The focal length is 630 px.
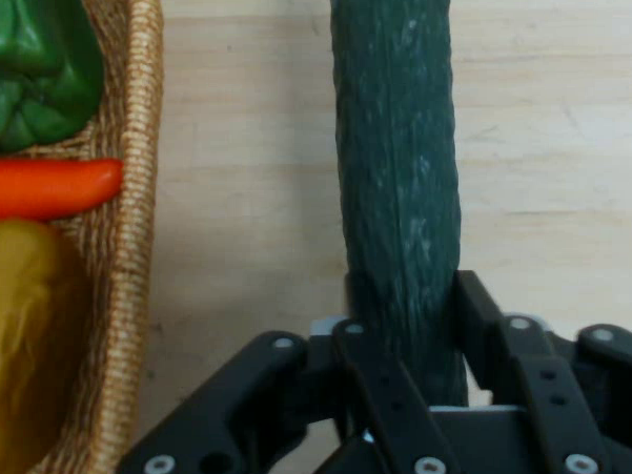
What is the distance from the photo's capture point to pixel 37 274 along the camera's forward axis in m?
0.212

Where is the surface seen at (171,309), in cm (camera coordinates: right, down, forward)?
(-5.7, 2.9, 25.1)

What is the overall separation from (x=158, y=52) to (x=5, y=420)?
13.1 centimetres

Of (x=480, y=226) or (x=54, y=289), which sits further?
(x=480, y=226)

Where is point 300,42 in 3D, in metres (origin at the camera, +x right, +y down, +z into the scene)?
(-0.007, -0.086, 0.281)

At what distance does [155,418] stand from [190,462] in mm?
146

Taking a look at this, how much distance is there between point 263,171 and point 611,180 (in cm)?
14.2

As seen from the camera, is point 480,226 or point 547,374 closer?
point 547,374

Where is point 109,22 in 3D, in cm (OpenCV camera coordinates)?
(-8.5, -8.9, 26.3)

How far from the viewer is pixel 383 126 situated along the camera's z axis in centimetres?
18.1

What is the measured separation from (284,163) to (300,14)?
0.234 ft

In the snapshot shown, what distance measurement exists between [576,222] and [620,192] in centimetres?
2.2

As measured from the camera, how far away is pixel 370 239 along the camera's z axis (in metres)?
0.181

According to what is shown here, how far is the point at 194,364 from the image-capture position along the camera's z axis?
246 mm

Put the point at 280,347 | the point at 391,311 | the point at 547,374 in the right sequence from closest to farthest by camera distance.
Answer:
the point at 547,374 → the point at 280,347 → the point at 391,311

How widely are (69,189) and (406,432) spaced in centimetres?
18.2

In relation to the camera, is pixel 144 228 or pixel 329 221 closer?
pixel 144 228

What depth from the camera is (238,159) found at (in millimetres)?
267

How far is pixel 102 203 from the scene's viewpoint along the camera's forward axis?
0.819 feet

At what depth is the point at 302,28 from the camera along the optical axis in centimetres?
28.3

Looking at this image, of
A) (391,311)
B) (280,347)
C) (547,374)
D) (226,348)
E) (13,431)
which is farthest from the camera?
(226,348)

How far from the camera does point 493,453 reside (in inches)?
4.17

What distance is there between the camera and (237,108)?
273 millimetres
